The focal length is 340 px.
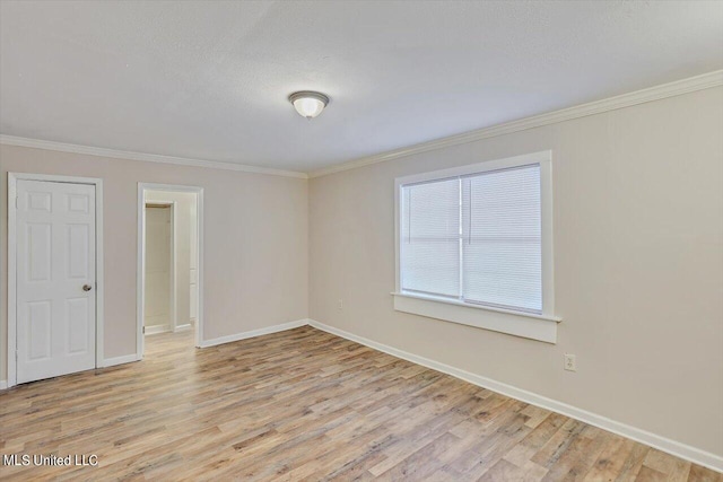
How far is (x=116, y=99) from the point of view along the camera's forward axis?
2502mm

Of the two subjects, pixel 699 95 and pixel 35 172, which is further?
pixel 35 172

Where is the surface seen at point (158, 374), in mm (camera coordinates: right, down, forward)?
(-2185, 1436, 3715)

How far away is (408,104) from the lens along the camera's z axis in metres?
2.63

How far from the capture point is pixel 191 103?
2.58 metres

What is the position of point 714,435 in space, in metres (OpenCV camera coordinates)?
(2.23, 1.23, 2.18)

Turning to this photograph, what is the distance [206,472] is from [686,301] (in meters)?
3.29

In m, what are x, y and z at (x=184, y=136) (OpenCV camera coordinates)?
(-1.75, -1.04, 3.42)

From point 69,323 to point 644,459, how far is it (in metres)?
5.27

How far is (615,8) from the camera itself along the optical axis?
154 cm

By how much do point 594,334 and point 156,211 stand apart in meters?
5.97

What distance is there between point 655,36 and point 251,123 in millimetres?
2792

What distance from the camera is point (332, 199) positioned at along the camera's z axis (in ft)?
16.9

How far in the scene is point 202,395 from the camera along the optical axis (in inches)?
126

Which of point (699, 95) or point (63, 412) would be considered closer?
point (699, 95)

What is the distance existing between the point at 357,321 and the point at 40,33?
4039 mm

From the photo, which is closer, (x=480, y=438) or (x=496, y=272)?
(x=480, y=438)

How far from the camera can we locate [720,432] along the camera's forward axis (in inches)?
85.1

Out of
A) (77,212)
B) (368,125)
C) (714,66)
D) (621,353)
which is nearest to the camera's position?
(714,66)

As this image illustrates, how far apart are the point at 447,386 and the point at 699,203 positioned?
2416 mm

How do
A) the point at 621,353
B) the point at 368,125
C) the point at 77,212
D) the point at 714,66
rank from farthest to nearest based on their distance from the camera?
the point at 77,212 > the point at 368,125 > the point at 621,353 > the point at 714,66

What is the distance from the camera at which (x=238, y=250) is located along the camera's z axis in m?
4.93

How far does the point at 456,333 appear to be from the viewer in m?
3.57
